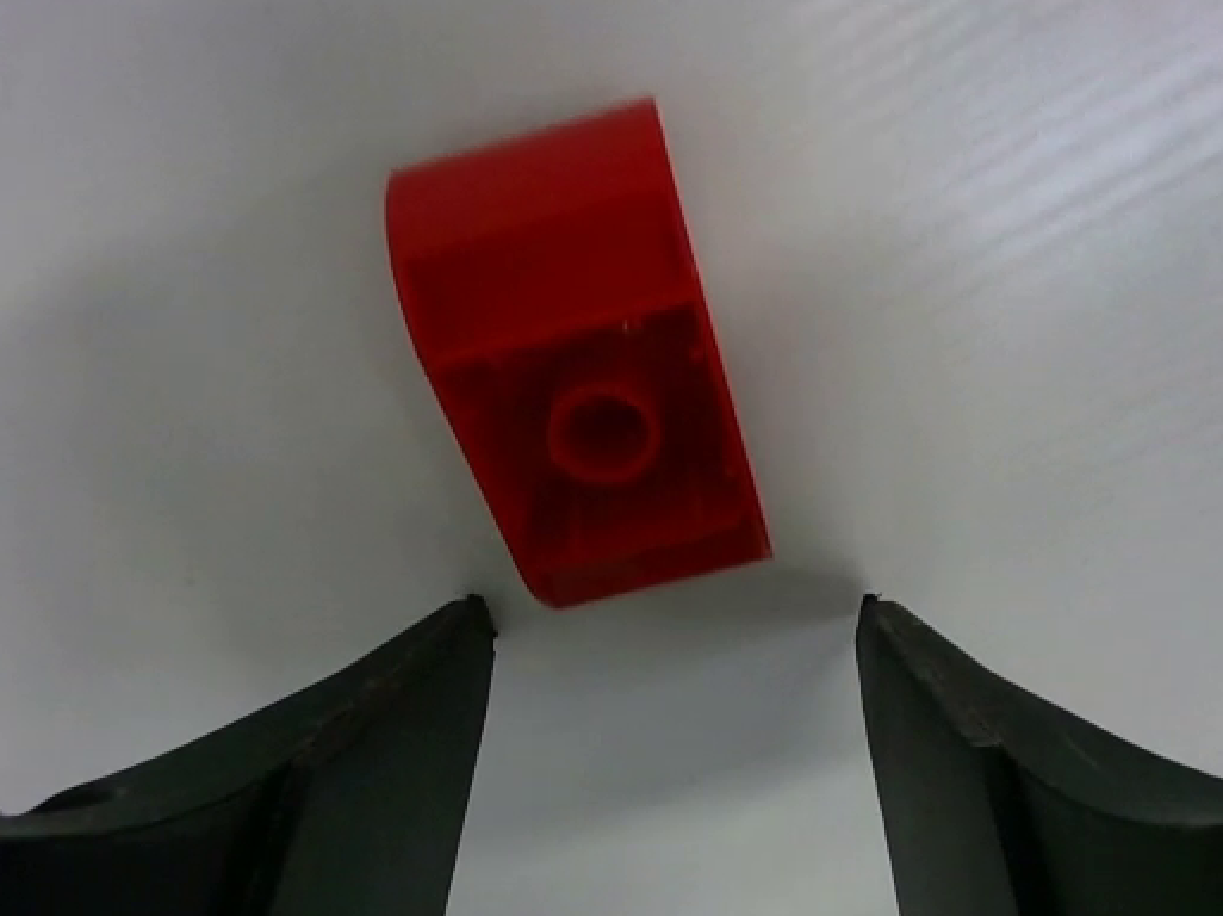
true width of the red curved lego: 3.1 cm
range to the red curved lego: 9.8 cm
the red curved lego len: 5.8 cm
